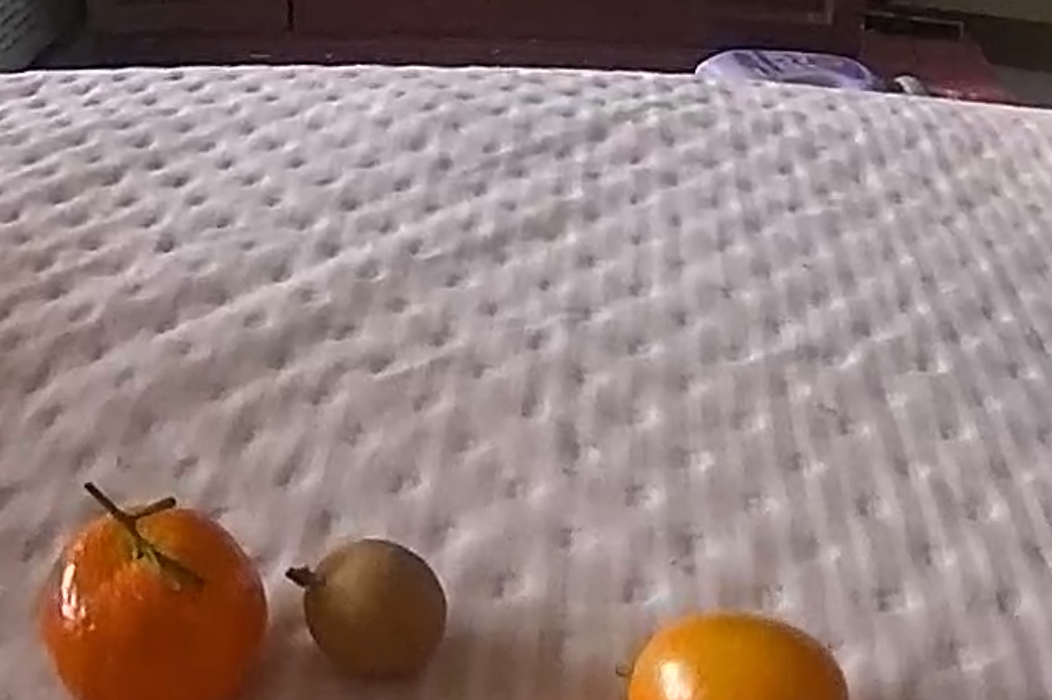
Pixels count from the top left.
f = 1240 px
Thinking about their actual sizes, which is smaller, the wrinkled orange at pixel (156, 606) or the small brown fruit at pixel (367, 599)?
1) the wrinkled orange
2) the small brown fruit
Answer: 2)
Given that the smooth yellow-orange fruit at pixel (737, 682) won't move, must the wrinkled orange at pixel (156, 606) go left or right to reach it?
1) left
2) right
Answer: 2)
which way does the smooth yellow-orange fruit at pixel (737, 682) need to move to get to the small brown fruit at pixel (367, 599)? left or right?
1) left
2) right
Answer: 1)
